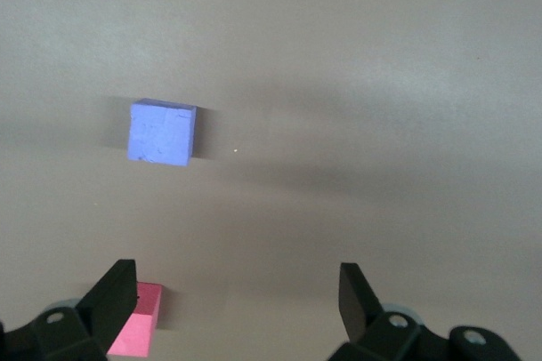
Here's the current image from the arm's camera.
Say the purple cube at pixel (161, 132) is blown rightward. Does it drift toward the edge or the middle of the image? The middle
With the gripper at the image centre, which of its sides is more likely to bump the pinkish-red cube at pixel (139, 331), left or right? Left
